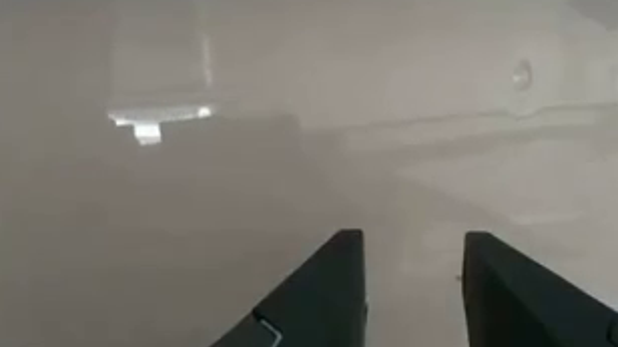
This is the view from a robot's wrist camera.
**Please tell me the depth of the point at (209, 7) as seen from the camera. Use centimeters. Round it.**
It's roughly 11 cm from the lens.

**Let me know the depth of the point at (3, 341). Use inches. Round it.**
Estimated at 4 in.

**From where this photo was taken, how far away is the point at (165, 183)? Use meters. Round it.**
Somewhere near 0.11 m.

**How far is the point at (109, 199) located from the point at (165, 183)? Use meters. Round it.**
That's roughly 0.01 m.

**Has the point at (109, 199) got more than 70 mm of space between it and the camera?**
Yes.

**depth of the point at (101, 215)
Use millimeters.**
Depth: 109 mm.

